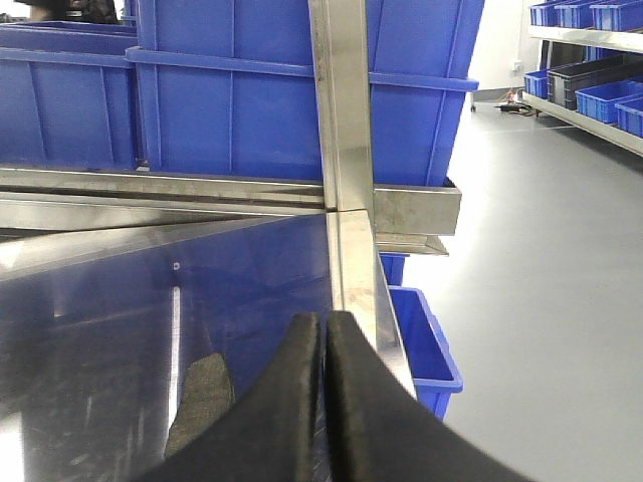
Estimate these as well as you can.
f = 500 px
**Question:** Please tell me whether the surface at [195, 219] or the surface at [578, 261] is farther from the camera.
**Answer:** surface at [578, 261]

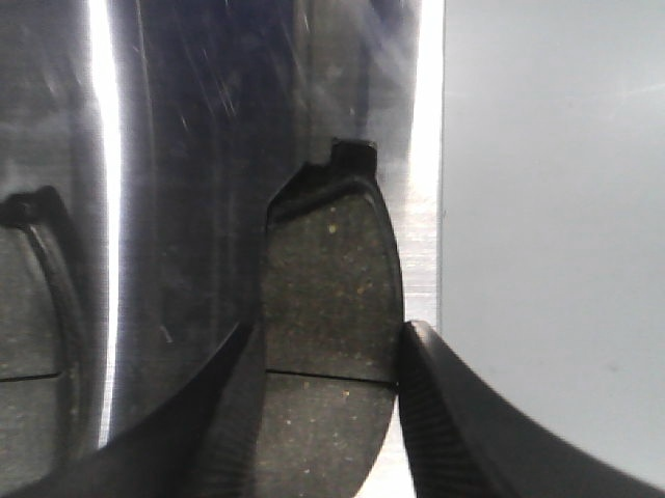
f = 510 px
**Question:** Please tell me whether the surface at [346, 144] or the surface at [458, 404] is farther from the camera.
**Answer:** surface at [346, 144]

